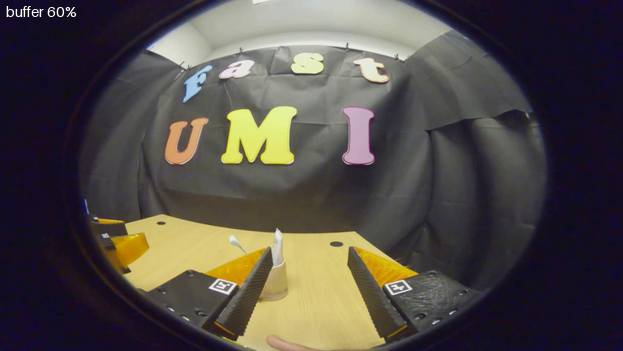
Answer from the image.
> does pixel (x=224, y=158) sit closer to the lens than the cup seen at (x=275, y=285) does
nope
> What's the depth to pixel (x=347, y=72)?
about 689 mm
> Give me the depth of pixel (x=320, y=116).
about 668 mm
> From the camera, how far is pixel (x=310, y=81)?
about 694 mm
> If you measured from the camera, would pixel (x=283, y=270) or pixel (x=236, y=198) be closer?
pixel (x=283, y=270)
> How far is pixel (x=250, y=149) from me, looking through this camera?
about 658 mm
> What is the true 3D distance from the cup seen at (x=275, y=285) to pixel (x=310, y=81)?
about 957 mm
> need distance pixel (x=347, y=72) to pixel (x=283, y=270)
about 1032 mm
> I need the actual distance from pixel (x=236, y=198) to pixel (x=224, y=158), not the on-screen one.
about 221 mm
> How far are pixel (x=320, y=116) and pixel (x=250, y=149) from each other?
about 359 mm
